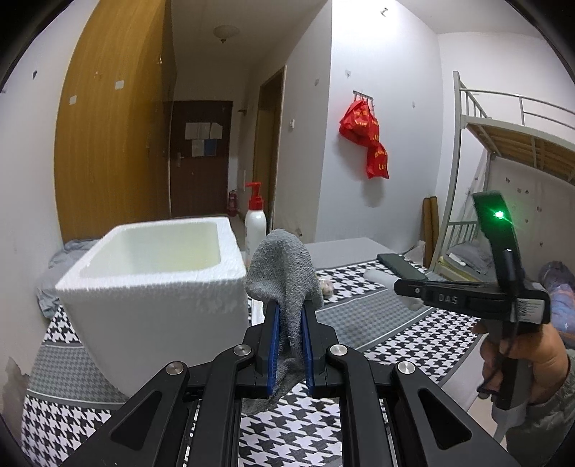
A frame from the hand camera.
distance the grey cloth at (284, 277) to the foam box at (151, 287) (m) = 0.1
true distance the point at (273, 155) to the point at (189, 324) (m) = 2.6
viewer distance to the point at (430, 206) (m) = 2.1
camera depth of the grey cloth at (284, 277) (m) = 0.1
estimated depth of the point at (119, 193) (m) = 1.0
the point at (470, 259) z-depth (m) = 1.2
3D dist the point at (470, 259) to the point at (119, 193) (m) = 2.4
the point at (430, 206) / the point at (408, 192) distance (m) = 0.4
